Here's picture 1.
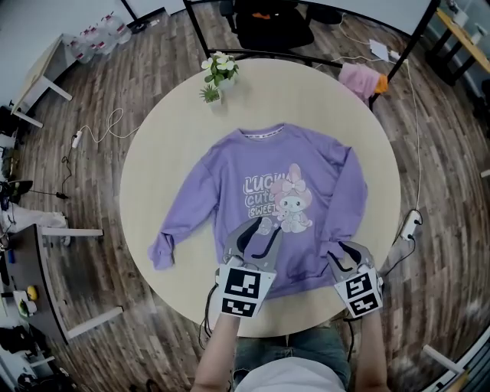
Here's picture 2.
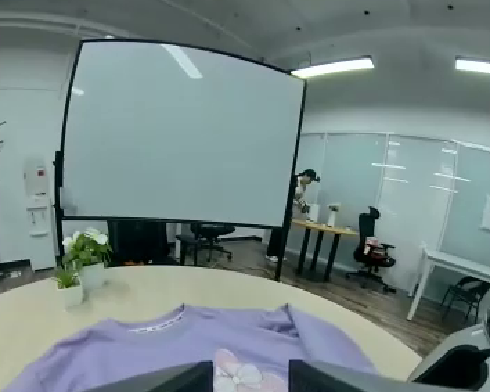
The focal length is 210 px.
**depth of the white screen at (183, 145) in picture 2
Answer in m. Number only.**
1.02

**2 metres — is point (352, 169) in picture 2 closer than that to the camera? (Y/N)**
N

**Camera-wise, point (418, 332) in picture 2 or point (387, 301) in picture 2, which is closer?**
point (418, 332) in picture 2

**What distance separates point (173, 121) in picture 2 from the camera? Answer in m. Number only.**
1.00

